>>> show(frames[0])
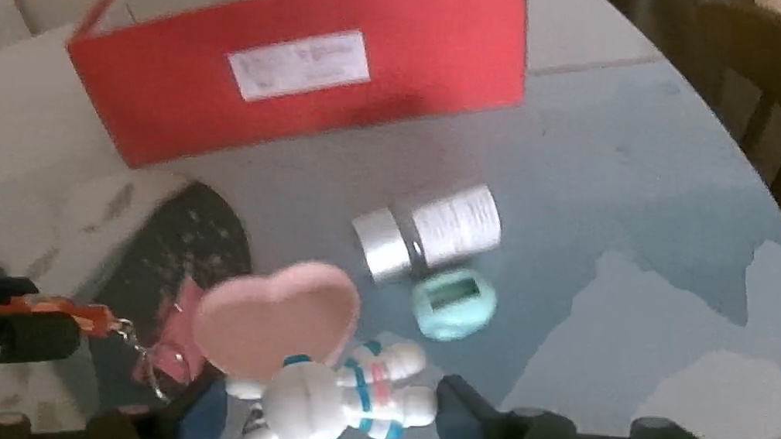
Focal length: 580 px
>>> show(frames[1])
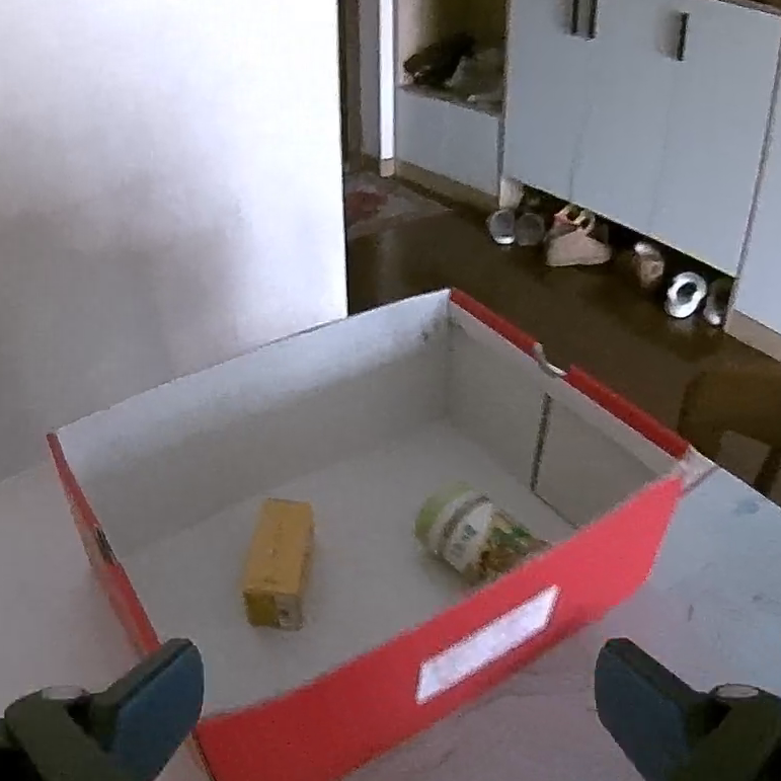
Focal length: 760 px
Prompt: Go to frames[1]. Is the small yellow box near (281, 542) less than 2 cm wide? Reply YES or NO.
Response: NO

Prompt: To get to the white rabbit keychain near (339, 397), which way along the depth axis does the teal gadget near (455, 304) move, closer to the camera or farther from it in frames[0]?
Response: closer

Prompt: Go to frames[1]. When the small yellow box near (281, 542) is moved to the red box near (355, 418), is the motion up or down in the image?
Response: up

